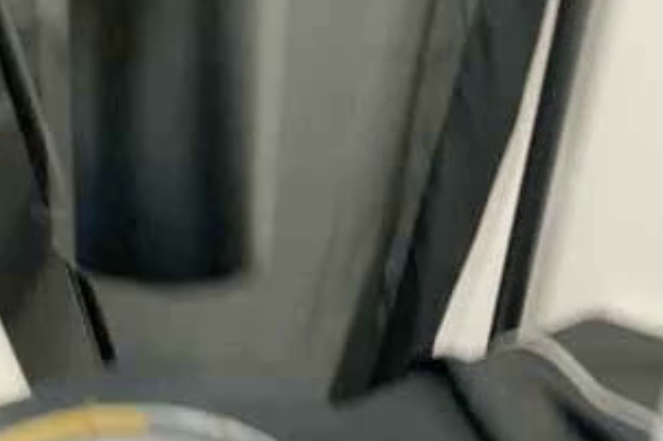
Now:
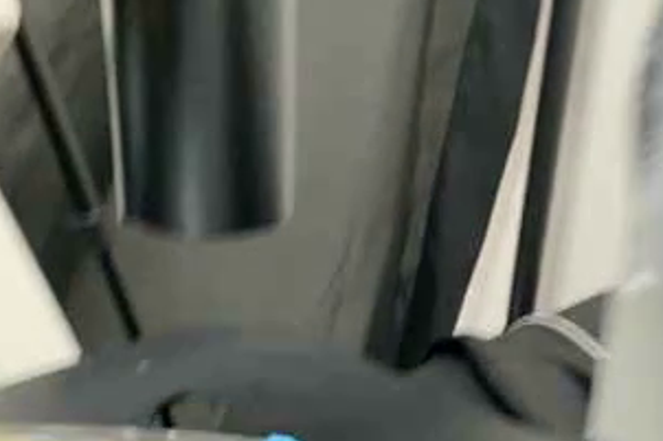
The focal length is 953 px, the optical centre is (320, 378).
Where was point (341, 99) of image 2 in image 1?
[333, 91]
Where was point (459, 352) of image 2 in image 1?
[442, 372]
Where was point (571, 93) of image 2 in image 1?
[572, 99]
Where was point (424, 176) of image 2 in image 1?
[415, 176]
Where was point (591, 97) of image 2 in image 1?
[592, 105]
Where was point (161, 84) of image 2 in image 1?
[107, 109]
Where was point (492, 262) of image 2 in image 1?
[480, 268]
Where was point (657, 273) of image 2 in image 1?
out of view
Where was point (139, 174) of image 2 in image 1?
[79, 211]
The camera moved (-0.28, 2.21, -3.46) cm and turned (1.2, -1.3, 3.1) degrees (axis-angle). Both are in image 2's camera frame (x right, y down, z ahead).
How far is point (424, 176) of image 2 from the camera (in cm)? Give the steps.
Same point in image 1: (415, 176)
Lens distortion: small
With the camera's turn undone = (415, 176) rotated by (-1.2, 1.3, -3.1) degrees = (426, 191)
Shift in y = 191 − 176 = 15 px
Pixels from centre = 191 − 378 = -187 px
Depth = (focal length × move down − pixels from centre × move ahead) ÷ shift = (953 × 2.21 − (-187) × (-3.46)) ÷ 15 = (2106.13 − 647.02) ÷ 15 = 1459.11 ÷ 15 = 97.3 cm
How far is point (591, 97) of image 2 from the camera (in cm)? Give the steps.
Same point in image 1: (592, 105)
Lens distortion: small
With the camera's turn undone = (592, 105) rotated by (-1.2, 1.3, -3.1) degrees = (599, 110)
Shift in y = 110 − 97 = 13 px
Pixels from centre = 110 − 378 = -268 px
Depth = (focal length × move down − pixels from centre × move ahead) ÷ shift = (953 × 2.21 − (-268) × (-3.46)) ÷ 13 = (2106.13 − 927.28) ÷ 13 = 1178.85 ÷ 13 = 90.7 cm
